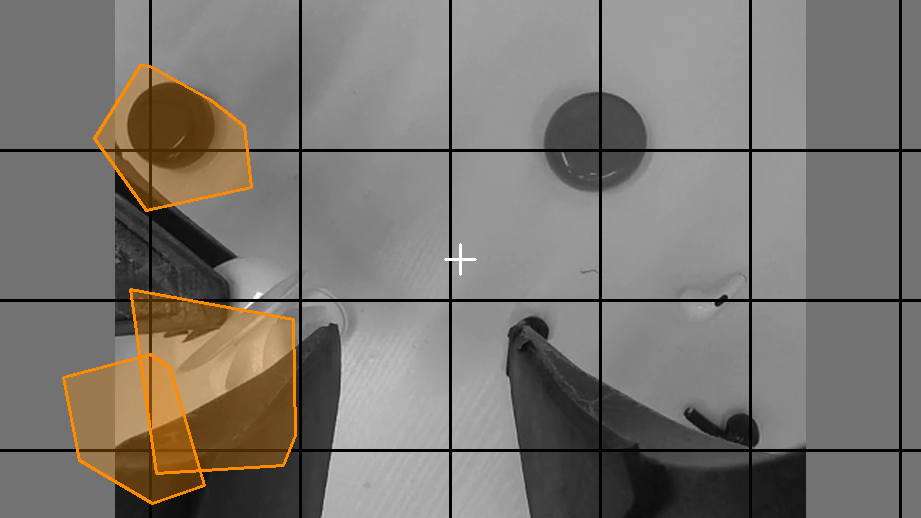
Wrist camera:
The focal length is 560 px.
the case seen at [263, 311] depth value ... 0.149 m
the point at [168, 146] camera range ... 0.296 m
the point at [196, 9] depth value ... 0.324 m
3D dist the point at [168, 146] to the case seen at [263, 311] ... 0.197 m
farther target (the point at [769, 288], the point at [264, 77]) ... the point at [264, 77]
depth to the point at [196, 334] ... 0.142 m
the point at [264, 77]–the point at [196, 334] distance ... 0.216 m
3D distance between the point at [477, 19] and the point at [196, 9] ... 0.169 m
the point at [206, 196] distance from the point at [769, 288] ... 0.301 m
